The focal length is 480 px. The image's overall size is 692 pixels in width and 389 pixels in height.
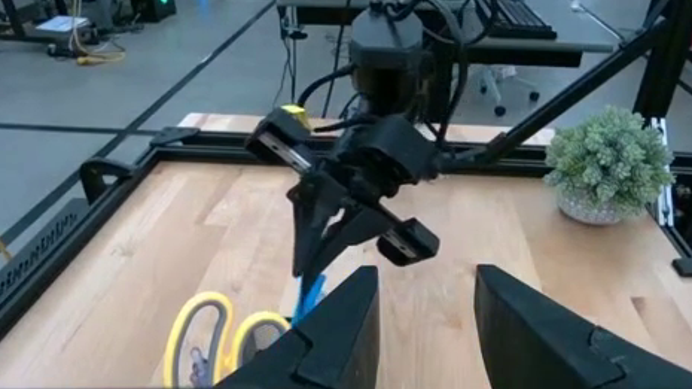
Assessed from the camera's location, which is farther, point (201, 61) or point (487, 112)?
point (201, 61)

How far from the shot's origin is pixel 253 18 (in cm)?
491.9

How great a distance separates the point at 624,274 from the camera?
1.741 ft

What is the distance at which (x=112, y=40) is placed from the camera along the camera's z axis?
429.9cm

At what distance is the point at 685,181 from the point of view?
69.3 cm

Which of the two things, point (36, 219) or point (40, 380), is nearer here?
point (40, 380)

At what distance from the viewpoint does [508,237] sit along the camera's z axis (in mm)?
593

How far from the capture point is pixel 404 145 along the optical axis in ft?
1.209

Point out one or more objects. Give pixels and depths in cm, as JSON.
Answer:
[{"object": "green plant ball", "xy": [612, 164], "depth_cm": 53.4}]

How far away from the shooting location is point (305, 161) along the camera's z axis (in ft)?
1.302

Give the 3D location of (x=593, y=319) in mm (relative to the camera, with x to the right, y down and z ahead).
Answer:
(255, 129, 477)

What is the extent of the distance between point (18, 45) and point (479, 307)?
5054mm

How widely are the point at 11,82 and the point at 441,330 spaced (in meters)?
3.932

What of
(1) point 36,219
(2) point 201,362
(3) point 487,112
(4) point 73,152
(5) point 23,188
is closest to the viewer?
(2) point 201,362

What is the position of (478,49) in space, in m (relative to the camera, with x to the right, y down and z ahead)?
(0.314, -0.341, 1.118)

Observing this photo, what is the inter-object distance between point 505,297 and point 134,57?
171.06 inches

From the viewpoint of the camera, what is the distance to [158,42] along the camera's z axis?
4.234 meters

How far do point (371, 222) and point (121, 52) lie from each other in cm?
421.9
